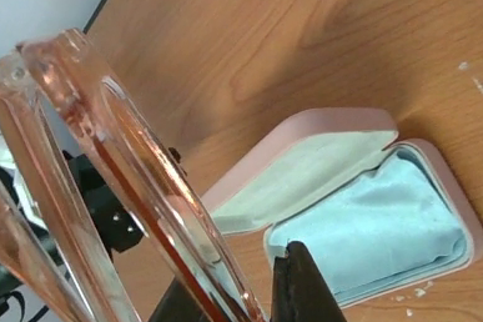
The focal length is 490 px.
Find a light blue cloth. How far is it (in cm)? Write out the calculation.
Location: (383, 232)
Edges: (336, 191), (393, 285)
Size in pixels = √((393 − 336)² + (285 − 191)²) = 110 px
Actual size ≈ 6.1 cm
Depth = focal length × actual size / size in pixels = 490 × 6.1 / 110 = 27.2 cm
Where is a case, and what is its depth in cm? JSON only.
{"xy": [376, 204], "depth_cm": 27.2}
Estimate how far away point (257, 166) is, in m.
0.249
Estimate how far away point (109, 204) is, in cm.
37.5
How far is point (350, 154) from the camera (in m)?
0.266
